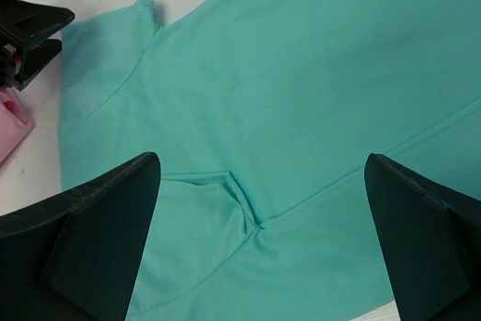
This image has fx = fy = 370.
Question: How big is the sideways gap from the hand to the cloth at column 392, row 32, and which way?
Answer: 0.117 metres to the right

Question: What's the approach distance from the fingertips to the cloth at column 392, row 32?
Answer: 0.177 metres

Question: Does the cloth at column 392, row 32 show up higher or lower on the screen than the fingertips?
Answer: higher

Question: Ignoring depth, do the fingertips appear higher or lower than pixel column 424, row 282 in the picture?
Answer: higher

